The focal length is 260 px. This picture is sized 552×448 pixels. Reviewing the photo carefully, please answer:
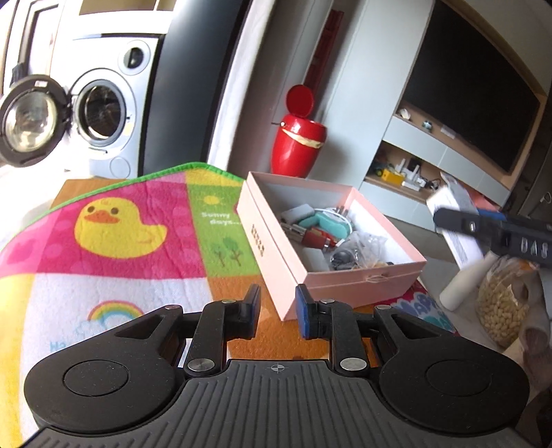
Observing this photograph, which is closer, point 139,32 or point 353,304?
point 353,304

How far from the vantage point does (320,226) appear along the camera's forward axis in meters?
0.422

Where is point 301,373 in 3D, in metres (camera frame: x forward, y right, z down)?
(0.059, 0.006, 0.038)

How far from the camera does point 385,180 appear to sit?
1927mm

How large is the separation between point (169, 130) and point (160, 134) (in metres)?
0.053

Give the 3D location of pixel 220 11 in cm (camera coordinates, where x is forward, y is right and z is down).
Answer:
(82.6, -25.1, -96.4)

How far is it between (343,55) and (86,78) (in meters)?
1.544

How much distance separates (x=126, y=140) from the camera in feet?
3.724

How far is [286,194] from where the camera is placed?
15.64 inches

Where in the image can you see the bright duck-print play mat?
(117,234)

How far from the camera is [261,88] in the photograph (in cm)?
127.2

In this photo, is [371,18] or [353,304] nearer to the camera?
[353,304]

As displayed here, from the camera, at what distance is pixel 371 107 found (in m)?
1.511

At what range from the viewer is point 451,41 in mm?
1227

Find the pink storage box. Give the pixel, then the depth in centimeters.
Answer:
(362, 286), 26.3 centimeters

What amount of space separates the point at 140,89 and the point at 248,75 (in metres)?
0.537

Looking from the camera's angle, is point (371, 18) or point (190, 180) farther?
point (371, 18)

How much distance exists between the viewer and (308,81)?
1.544 m

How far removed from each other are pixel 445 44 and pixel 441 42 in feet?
0.121
